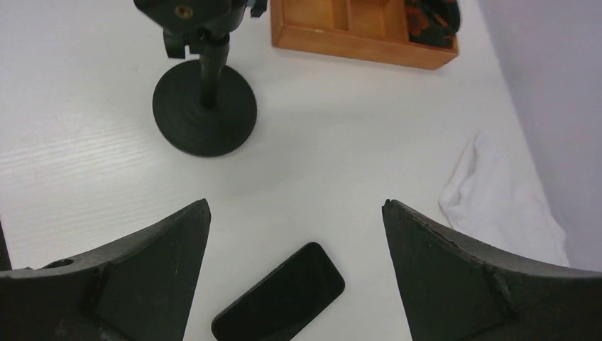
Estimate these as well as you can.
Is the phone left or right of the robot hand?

Left.

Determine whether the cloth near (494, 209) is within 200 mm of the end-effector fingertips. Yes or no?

No.

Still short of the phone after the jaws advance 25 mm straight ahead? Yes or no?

No.

